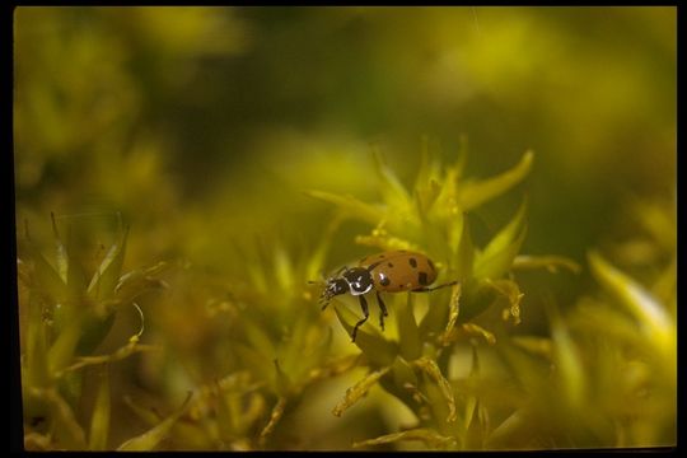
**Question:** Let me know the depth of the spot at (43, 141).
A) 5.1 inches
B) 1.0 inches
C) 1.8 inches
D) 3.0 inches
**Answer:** D

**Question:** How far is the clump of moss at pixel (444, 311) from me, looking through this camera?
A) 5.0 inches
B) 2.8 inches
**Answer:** B

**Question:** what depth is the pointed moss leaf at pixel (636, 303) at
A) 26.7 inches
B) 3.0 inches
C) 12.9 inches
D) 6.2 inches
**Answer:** B

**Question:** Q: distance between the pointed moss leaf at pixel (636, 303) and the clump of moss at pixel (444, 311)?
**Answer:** 0.5 inches

